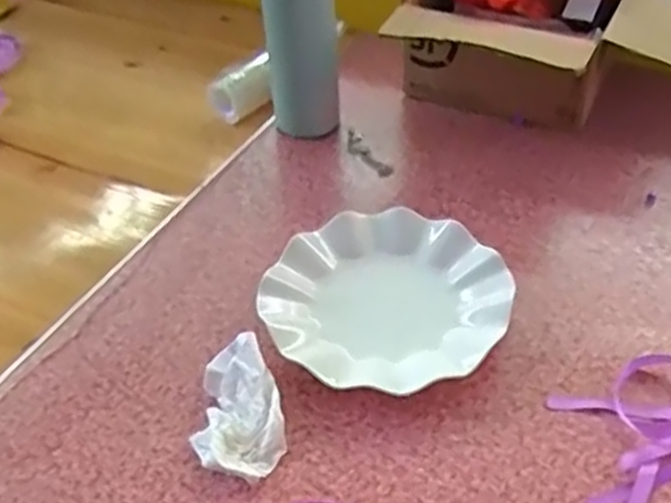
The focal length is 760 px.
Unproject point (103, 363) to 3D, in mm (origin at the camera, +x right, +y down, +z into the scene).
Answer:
(-168, 81, 565)

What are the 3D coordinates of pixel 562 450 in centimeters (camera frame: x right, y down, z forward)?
(15.0, 13.1, 49.3)

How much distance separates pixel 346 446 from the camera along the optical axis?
0.505m

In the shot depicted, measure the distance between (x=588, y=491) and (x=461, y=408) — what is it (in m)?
0.098

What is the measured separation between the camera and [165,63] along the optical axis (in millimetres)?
906

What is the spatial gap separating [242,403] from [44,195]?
15.79 inches

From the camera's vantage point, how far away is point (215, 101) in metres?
0.806

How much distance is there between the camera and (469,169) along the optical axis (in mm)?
712

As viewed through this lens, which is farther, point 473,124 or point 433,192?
point 473,124

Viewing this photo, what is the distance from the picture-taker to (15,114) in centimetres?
87.4

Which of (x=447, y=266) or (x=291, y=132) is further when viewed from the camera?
(x=291, y=132)

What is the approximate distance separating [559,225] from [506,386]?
0.600 ft

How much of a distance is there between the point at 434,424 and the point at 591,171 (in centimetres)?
31.7

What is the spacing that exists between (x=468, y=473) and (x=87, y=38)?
0.687 m

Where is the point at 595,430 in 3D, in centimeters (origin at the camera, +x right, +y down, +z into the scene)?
(17.4, 12.0, 50.0)

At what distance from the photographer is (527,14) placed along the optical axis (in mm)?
771

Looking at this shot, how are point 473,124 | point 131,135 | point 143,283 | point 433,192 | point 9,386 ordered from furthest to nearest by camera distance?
point 131,135 > point 473,124 > point 433,192 > point 143,283 > point 9,386

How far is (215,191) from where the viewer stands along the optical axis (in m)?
0.703

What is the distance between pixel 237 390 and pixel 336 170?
0.874 ft

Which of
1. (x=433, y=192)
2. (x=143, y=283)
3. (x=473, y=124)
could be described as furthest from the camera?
(x=473, y=124)

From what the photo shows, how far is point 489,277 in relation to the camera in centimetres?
58.5

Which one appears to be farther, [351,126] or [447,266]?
[351,126]

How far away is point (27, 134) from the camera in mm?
868
